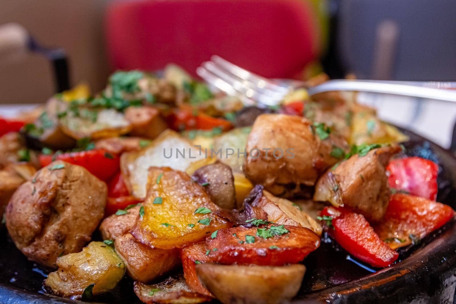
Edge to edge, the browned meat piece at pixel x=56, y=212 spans 36mm.
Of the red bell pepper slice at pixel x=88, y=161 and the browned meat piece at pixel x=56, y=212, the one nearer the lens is the browned meat piece.
